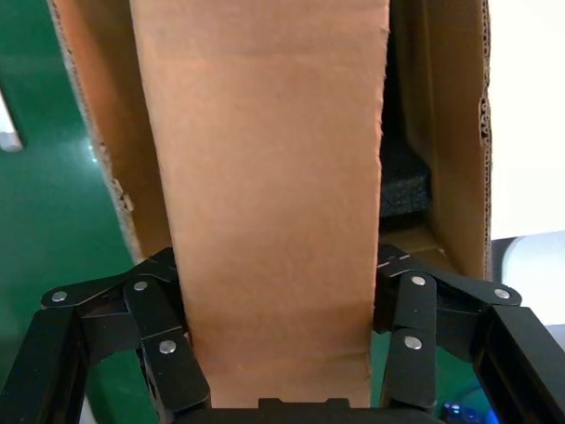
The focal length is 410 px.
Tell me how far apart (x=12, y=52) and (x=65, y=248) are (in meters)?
0.476

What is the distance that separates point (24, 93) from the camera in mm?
827

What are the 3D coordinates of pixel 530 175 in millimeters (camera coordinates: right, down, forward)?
(304, -45, 523)

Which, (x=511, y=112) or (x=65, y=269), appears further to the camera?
(x=65, y=269)

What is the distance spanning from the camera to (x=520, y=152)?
1.678ft

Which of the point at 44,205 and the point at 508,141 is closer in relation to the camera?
the point at 508,141

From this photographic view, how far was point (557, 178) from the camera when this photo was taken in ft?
1.713

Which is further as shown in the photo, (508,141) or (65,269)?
(65,269)

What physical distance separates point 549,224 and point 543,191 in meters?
0.051

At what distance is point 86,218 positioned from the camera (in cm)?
96.2

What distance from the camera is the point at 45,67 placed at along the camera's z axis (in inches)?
31.62

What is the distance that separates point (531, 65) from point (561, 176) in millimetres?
145

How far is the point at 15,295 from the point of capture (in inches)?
42.75

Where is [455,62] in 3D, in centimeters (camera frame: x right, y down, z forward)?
(14.1, -12.2, 34.3)

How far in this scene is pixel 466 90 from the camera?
330mm

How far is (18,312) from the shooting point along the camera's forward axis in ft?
3.664

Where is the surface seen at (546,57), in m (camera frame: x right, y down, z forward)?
(0.286, -0.169, 0.464)

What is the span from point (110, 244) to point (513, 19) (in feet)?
3.011

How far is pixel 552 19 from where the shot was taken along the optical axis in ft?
1.471

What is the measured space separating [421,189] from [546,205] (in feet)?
0.656

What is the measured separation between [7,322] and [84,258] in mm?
387
